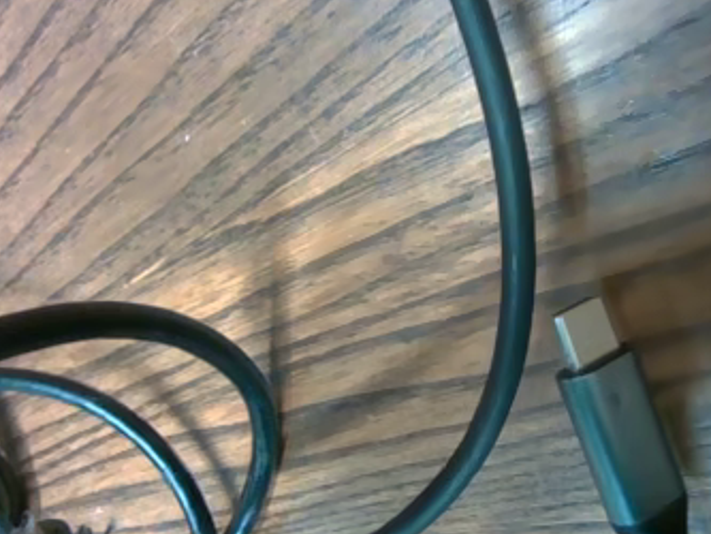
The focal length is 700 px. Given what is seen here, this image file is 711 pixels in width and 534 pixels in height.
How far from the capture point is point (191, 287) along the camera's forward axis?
13.6cm

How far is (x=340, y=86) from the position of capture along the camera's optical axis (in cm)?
10.5

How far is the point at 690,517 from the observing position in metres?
0.10

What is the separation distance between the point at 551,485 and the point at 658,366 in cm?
2.9

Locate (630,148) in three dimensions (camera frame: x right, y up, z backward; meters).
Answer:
(0.035, 0.015, -0.086)

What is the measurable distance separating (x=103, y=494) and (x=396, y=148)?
0.407 feet

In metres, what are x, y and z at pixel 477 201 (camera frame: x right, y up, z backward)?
(0.018, 0.009, -0.099)

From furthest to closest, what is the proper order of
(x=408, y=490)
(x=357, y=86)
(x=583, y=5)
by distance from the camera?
(x=408, y=490) → (x=357, y=86) → (x=583, y=5)

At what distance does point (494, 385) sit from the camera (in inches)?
3.84

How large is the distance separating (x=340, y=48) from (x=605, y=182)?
4.3cm

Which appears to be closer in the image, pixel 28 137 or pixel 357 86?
pixel 357 86

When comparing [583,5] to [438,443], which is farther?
[438,443]

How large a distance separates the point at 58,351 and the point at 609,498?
4.96 inches

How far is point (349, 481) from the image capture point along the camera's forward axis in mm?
131

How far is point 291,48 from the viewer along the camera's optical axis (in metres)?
0.11

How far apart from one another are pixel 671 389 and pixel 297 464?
7.4 cm

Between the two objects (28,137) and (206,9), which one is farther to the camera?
(28,137)

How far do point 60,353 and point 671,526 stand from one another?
13.4cm

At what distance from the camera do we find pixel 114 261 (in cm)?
14.5

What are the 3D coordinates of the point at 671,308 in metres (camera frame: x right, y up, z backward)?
(0.043, -0.006, -0.089)

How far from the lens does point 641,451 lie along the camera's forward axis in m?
0.09

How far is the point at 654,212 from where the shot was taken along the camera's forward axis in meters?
0.09

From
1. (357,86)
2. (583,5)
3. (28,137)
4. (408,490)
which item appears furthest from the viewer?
(28,137)
